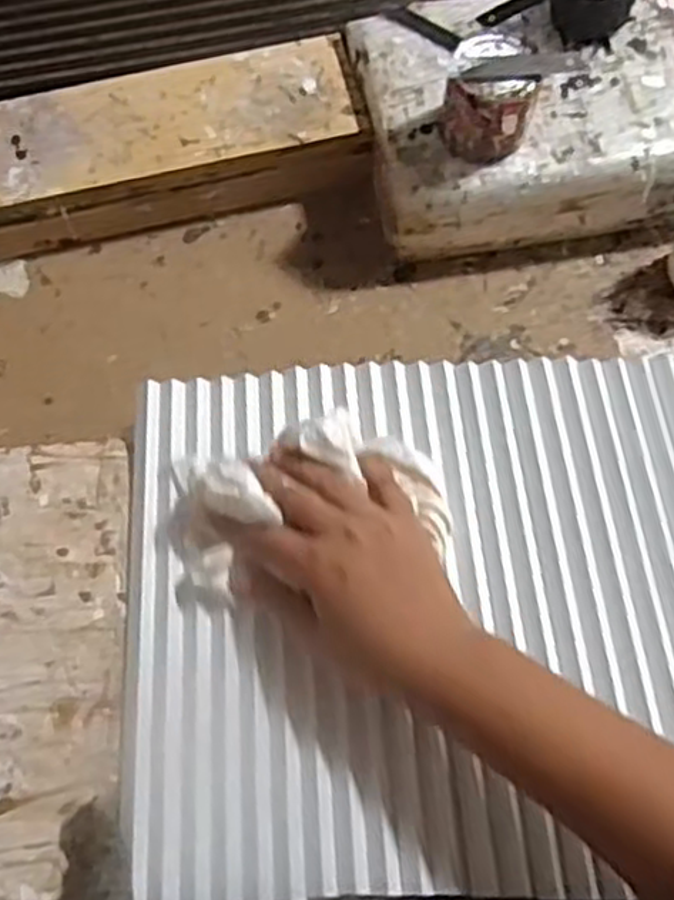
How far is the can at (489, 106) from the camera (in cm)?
68.3
